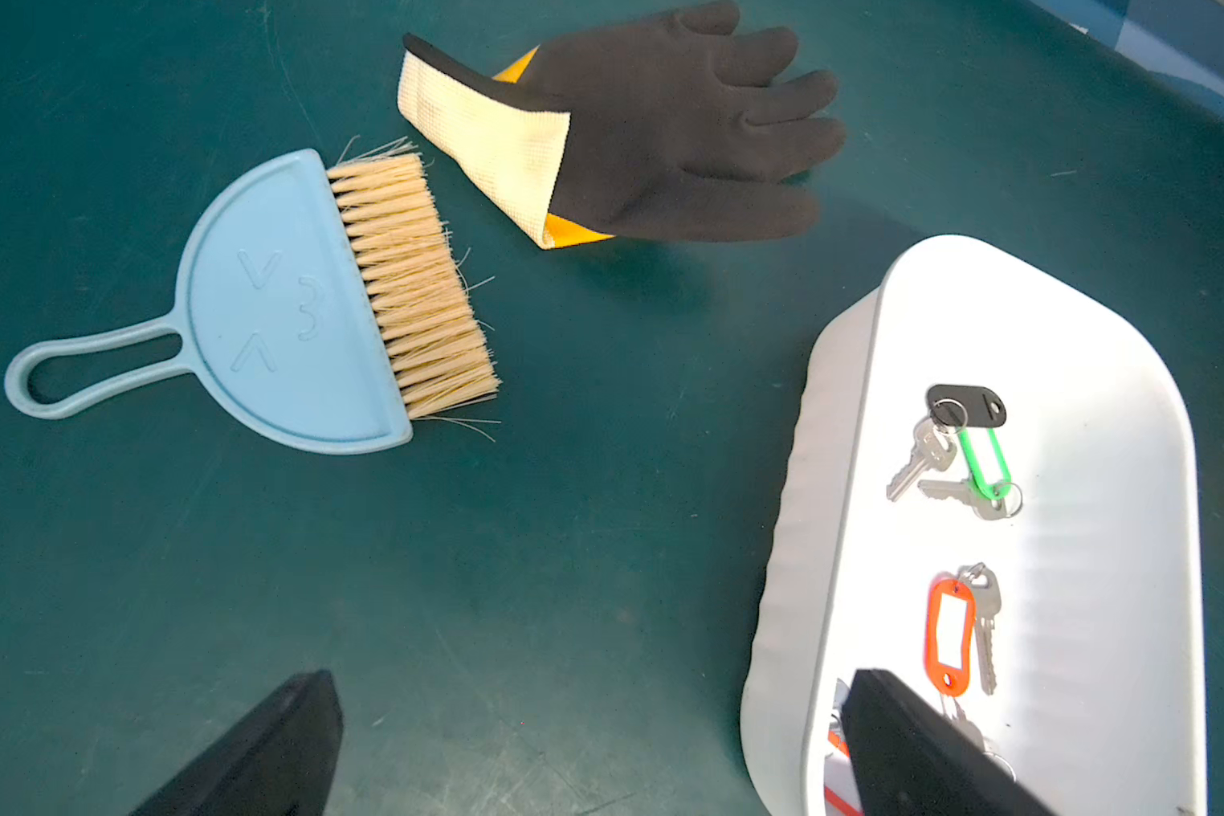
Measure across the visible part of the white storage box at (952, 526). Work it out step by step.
Actual size ≈ 16.5 cm
Edge pixels: (777, 526), (1197, 526)
Size in pixels = 1197 - 777 = 420 px
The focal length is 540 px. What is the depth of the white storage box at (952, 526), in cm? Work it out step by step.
Depth = focal length · actual size / size in pixels = 540 · 16.5 / 420 = 21.2 cm
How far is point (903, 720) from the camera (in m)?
0.076
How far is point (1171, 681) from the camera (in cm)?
20.4
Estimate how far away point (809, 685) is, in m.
0.171
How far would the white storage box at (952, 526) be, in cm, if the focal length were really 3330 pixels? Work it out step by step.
Depth = focal length · actual size / size in pixels = 3330 · 16.5 / 420 = 130.8 cm
